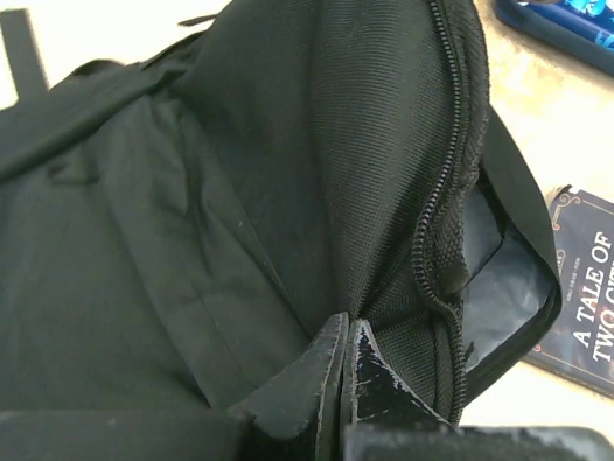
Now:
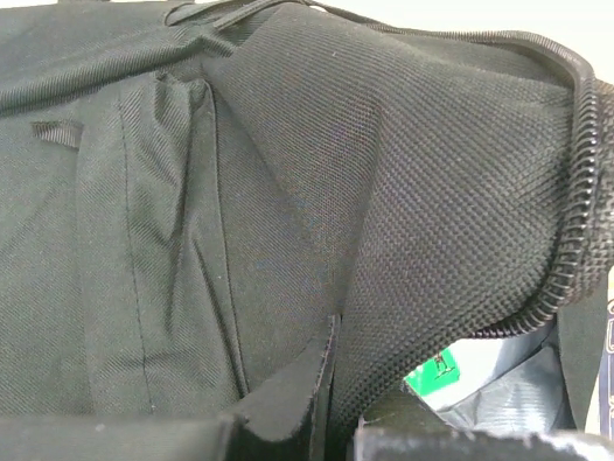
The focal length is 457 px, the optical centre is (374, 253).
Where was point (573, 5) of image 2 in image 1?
hidden
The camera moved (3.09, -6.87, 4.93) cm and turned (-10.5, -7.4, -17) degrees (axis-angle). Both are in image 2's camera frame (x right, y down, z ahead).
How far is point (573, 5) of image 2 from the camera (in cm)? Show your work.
Match in image 1: hidden, so can't triangulate
Depth by eye ~ 33.4 cm
